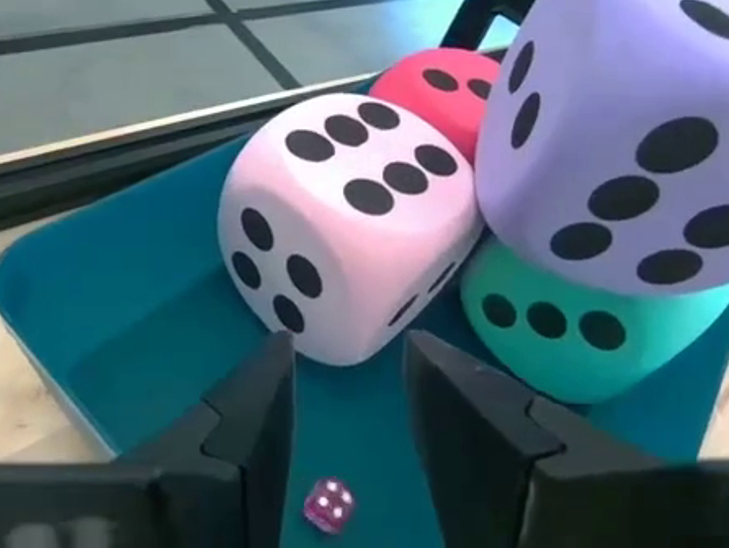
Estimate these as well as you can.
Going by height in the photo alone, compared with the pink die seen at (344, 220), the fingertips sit lower.
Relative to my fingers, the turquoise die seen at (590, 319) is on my right.
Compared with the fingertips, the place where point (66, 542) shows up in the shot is lower.
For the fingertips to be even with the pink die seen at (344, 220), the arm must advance 0.06 m.
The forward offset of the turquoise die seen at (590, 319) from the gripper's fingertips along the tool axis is 0.08 m.
